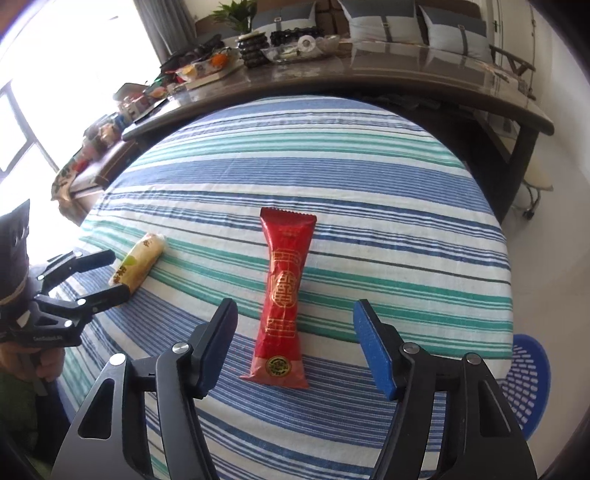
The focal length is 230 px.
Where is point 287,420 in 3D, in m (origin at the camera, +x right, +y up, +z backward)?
(-0.003, -0.110, -0.112)

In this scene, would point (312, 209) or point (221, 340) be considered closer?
point (221, 340)

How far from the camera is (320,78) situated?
0.365 metres

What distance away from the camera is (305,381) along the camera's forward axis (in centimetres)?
11.9

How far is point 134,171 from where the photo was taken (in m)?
0.381

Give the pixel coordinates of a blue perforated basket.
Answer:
(529,380)

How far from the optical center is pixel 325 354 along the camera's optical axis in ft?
0.440

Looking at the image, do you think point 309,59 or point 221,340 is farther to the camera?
point 309,59

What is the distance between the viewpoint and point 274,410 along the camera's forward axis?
0.118 metres

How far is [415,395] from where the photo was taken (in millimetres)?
50

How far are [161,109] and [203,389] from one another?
31.39 inches

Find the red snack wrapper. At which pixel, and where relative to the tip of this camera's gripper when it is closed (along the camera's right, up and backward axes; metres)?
(284,296), offset (-0.006, 0.006, -0.002)

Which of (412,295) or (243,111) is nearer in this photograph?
(412,295)

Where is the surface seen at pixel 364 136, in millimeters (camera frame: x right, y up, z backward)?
(94, 139, -261)

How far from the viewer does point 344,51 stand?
520mm

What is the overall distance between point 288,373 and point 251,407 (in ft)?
0.138

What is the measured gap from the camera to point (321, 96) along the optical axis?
0.371m

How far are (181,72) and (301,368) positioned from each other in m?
0.905

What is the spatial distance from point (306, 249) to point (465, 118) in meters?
0.846
